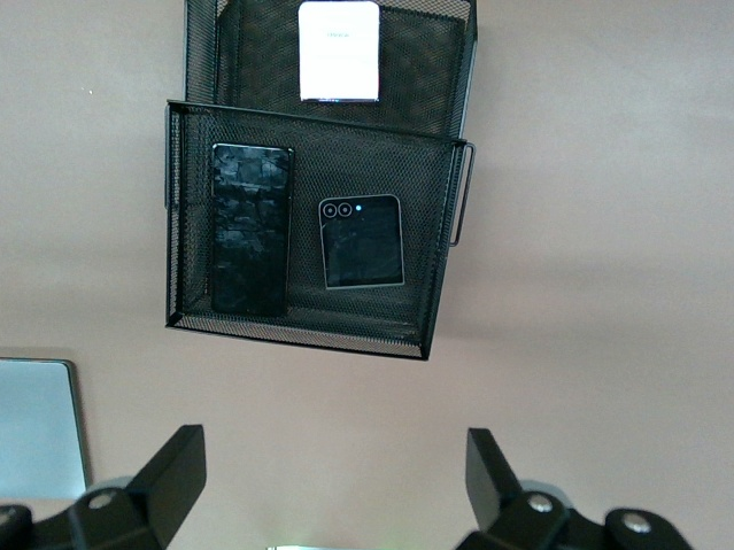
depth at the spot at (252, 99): 19.7 inches
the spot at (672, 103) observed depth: 19.3 inches
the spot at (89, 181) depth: 20.7 inches
